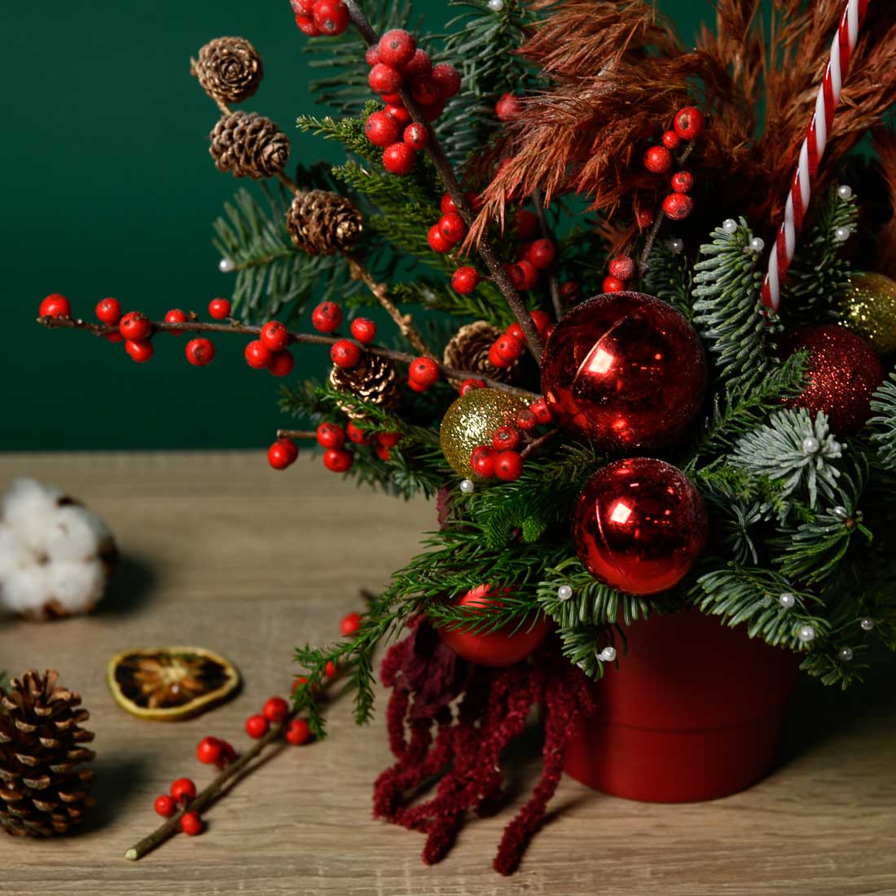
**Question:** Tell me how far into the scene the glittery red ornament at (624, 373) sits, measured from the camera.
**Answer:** 0.587 m

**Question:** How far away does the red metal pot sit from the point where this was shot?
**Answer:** 0.655 m

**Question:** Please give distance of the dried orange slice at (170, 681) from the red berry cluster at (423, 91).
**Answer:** 0.304 m

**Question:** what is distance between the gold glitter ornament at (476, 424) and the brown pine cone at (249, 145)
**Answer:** 0.139 m

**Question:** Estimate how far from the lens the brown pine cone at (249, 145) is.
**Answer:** 0.647 m

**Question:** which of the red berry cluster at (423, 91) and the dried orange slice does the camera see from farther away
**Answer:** The dried orange slice

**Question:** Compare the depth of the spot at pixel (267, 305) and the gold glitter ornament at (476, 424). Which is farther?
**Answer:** The spot at pixel (267, 305)

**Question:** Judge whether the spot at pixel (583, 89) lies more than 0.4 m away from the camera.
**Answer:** Yes

